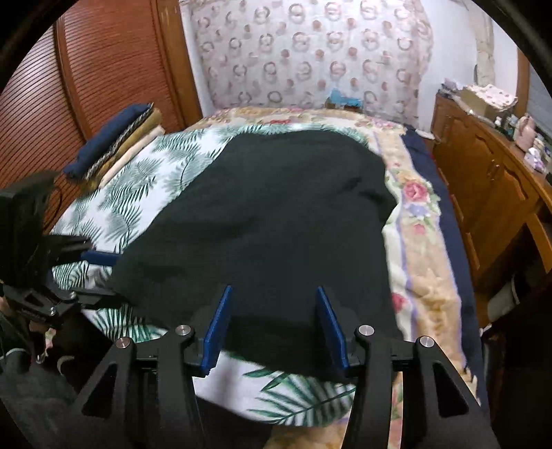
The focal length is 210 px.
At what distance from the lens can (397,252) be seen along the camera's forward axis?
1.568 feet

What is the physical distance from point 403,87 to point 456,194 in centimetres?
107.9

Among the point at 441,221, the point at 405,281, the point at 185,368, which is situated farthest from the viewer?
the point at 441,221

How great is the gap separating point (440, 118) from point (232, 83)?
2102 mm

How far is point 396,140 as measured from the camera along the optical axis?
1.033 meters

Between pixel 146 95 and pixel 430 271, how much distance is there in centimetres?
159.0

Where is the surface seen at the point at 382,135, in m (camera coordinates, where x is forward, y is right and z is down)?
(1.074, 0.638, -0.578)

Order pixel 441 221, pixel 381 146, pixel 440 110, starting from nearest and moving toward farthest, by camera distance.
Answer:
pixel 441 221 → pixel 381 146 → pixel 440 110

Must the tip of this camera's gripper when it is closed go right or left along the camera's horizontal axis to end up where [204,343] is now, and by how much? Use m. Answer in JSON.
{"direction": "left", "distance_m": 0.027}

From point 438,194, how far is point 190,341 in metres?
0.878

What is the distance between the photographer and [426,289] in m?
0.390

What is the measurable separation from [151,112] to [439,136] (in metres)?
2.083

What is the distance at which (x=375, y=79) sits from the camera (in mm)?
1433

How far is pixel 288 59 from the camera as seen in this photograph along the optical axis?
1.551 metres

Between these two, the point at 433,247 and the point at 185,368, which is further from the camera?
the point at 433,247

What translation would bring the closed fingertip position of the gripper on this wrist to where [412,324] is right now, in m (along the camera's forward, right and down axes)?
(0.222, 0.282, 0.153)

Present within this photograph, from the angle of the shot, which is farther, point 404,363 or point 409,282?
point 409,282

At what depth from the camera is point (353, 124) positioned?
1.208 m

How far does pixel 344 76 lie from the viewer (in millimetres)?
1524

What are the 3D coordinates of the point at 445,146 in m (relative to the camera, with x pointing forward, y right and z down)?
(1.264, 1.419, -0.720)

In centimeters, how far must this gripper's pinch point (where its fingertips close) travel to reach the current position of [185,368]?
7.9

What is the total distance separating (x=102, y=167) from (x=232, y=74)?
205.8cm

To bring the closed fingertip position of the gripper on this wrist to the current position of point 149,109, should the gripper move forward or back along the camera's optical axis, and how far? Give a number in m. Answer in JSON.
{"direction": "forward", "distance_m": 0.349}

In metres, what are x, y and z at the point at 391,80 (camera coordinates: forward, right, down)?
(1.374, 1.049, -1.375)

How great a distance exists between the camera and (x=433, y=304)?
1.185 ft

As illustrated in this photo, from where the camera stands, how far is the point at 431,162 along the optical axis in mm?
864

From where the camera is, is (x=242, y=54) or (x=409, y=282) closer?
(x=409, y=282)
